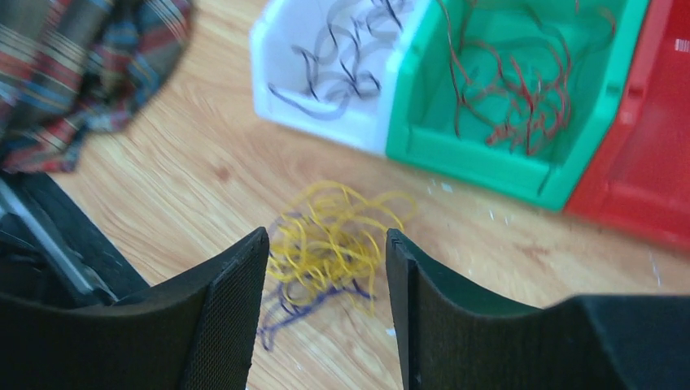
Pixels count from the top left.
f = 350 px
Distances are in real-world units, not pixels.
How distant is the spot at pixel (325, 132) from the spot at pixel (277, 291)? 5.1 in
Depth of the spot at pixel (627, 284) from the viewer? 8.7 in
Depth of the spot at pixel (277, 291) from the viewer? 10.8 in
distance camera the spot at pixel (397, 57) 8.8 in
Report the depth value at the spot at pixel (196, 302). 3.0 in
Check which of the spot at pixel (120, 136) and the spot at pixel (325, 132) is farther from the camera. The spot at pixel (120, 136)
